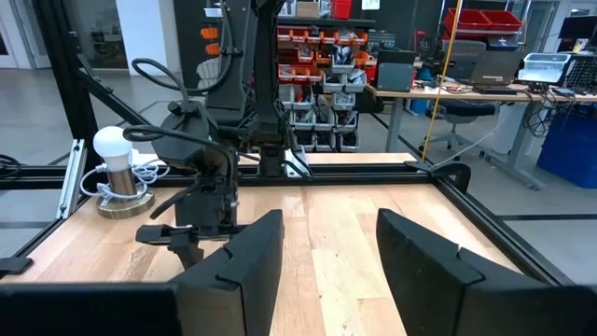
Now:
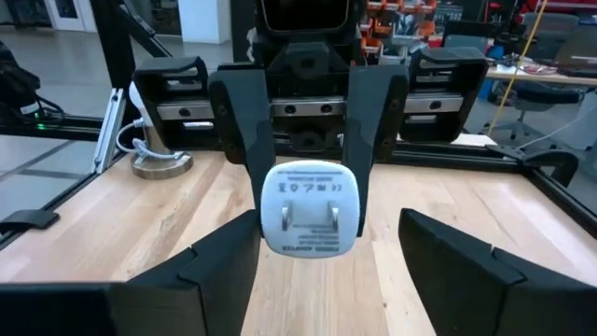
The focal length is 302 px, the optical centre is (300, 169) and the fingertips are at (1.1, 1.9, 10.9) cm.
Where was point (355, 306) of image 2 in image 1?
[297, 299]
